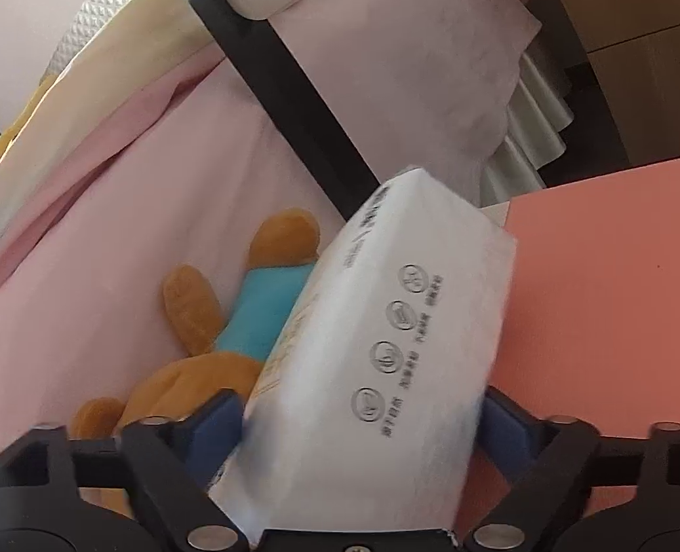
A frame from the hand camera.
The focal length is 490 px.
1. closest to cam between the wooden drawer cabinet at [669, 9] and the tissue pack at [393, 336]?
the tissue pack
2. Could you estimate how far the spot at [421, 427] is from the camera?
107 millimetres
3. What's the spatial distance between the wooden drawer cabinet at [669, 9] and the tissue pack at [393, 336]?
708 millimetres
4. How far away does the bear at [229, 323] sit from the point where this was shot?
257 millimetres
